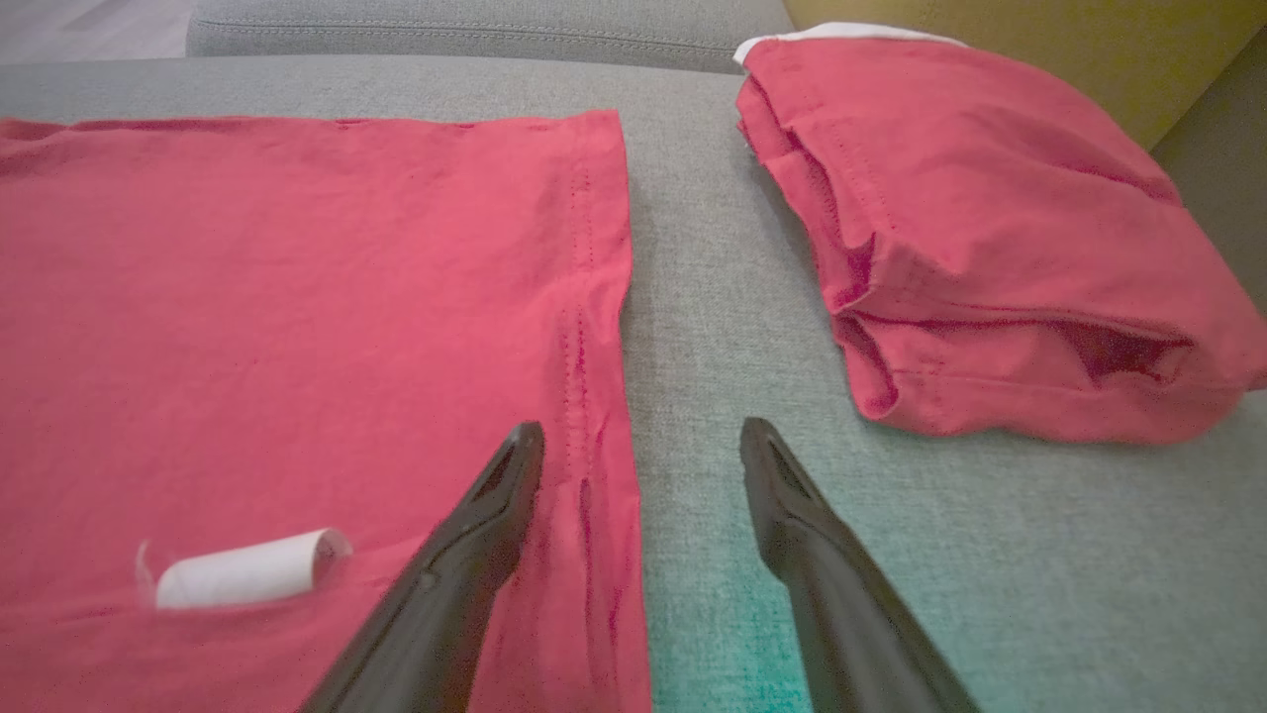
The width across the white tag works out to 0.011 m.
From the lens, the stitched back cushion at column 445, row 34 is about 0.373 m away.
